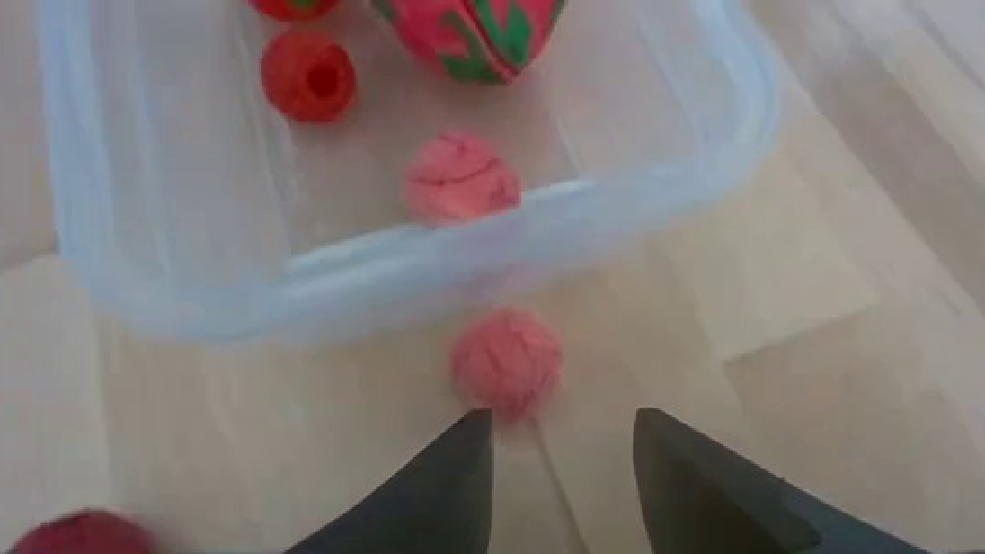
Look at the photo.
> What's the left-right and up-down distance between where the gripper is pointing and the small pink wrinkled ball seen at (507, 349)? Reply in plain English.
Just 1.3 centimeters to the left and 0.9 centimeters up.
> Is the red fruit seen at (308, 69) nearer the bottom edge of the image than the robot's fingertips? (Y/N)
N.
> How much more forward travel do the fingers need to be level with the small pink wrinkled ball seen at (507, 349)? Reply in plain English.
Estimated 1.6 centimeters.
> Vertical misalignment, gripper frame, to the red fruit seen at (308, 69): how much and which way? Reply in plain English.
Shift 6.5 centimeters up to line up.
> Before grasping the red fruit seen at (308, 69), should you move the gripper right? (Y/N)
N.
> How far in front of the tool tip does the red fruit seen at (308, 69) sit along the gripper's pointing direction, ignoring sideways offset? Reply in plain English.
Still 6.1 centimeters.
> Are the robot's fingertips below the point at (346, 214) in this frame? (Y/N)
Y.
